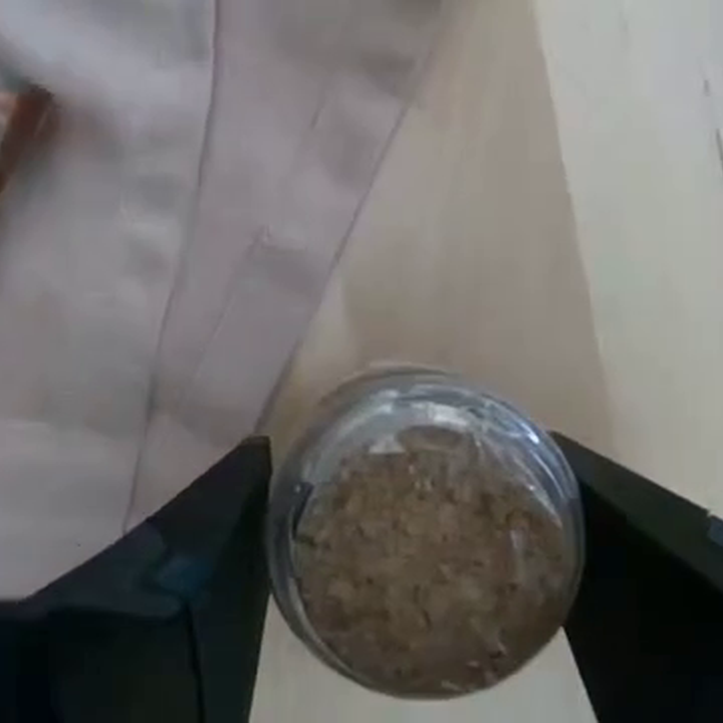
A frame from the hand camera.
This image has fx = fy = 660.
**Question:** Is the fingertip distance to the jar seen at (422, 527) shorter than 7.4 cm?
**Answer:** Yes.

